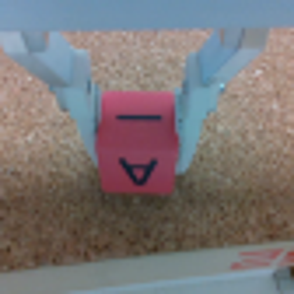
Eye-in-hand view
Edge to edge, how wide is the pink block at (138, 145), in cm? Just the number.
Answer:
3.5
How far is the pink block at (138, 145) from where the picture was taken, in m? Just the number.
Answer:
0.167
